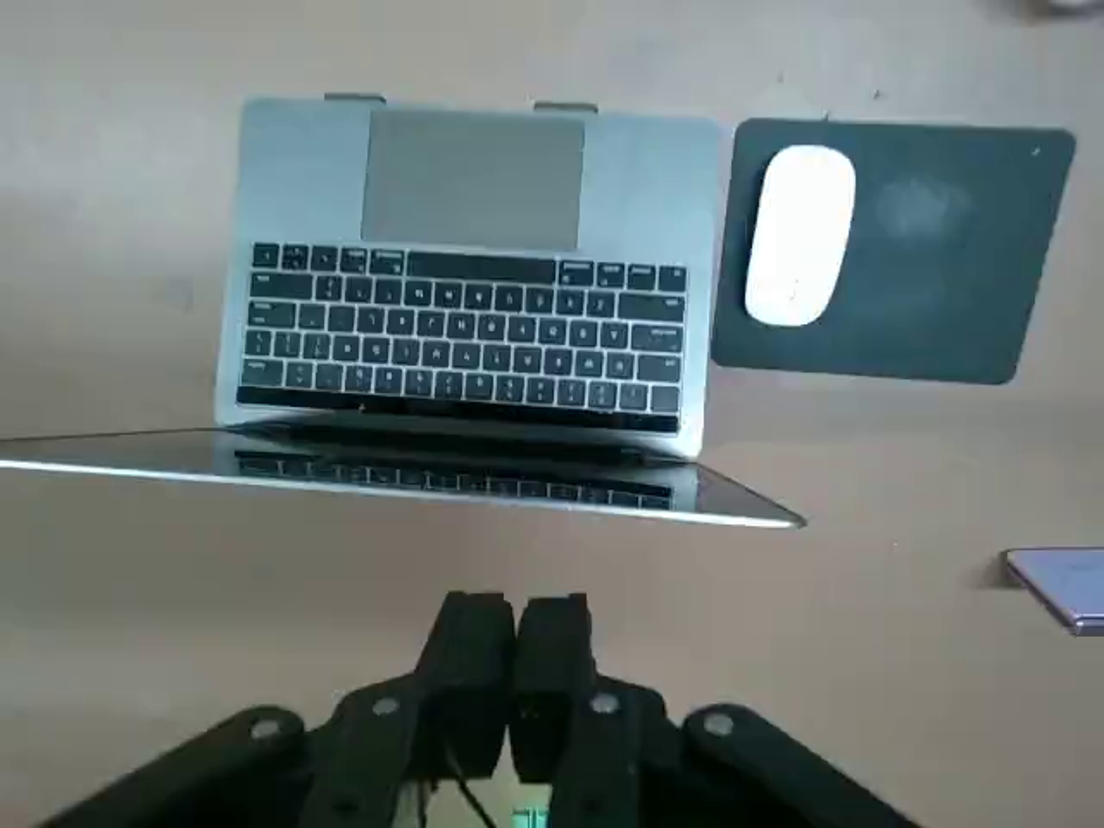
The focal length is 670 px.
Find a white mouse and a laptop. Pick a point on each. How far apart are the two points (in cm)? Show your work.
White mouse: pixel (806, 202), depth ≈ 41.4 cm
Laptop: pixel (470, 294), depth ≈ 41.2 cm
Offset in the image plane ≈ 21.7 cm
Depth offset = 41.4 - 41.2 = 0.2 cm
Total distance = √(offset in the image plane² + depth offset²) = √(21.7² + 0.2²) = 21.7 cm
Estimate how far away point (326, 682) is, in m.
0.597
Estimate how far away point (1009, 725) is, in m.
0.546
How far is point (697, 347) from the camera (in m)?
0.403
